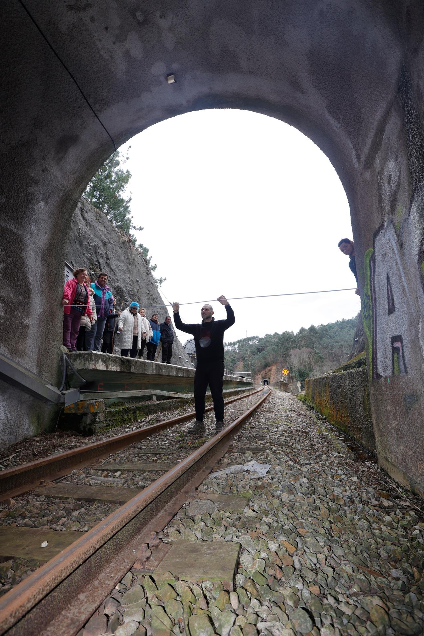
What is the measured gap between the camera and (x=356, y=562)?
1.64 m

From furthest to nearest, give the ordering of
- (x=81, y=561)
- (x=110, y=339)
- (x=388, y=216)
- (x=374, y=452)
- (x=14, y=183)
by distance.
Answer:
(x=110, y=339) → (x=14, y=183) → (x=374, y=452) → (x=388, y=216) → (x=81, y=561)

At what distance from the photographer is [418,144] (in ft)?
6.97

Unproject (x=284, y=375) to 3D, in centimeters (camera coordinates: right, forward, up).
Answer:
(1458, 6450, -1154)

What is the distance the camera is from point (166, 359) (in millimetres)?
11273

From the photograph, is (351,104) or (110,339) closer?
(351,104)

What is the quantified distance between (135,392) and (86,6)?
20.6 feet

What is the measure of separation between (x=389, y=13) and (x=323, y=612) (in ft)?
12.0

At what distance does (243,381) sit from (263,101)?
24.8 m

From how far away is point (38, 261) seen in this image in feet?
16.2

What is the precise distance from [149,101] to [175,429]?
5076 mm

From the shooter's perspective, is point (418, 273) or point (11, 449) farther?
point (11, 449)

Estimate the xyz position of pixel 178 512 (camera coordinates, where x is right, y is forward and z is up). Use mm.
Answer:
(-231, 2201, -1335)

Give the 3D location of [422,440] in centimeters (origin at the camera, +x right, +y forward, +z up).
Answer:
(150, 228, -87)

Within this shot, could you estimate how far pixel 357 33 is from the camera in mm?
2639

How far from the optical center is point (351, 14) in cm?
261

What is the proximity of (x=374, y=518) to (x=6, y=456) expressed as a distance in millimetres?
4067

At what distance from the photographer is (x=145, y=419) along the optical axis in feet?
21.7

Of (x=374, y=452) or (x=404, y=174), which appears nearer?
(x=404, y=174)

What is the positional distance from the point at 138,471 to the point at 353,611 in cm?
232

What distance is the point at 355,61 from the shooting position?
9.18ft

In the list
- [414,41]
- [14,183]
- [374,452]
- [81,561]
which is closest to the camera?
[81,561]

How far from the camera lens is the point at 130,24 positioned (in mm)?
3629
